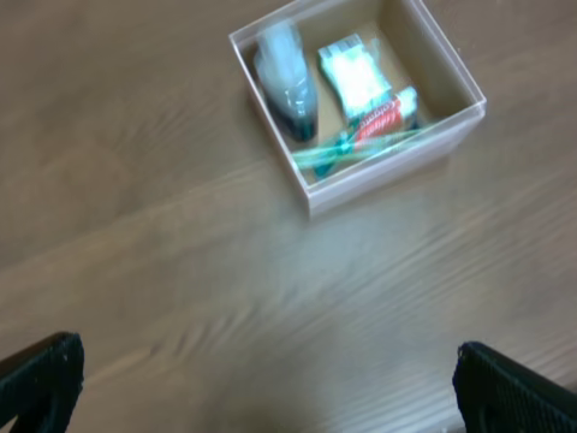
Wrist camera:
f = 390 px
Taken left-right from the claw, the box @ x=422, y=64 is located 0.171 meters right.
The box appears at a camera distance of 0.426 meters.
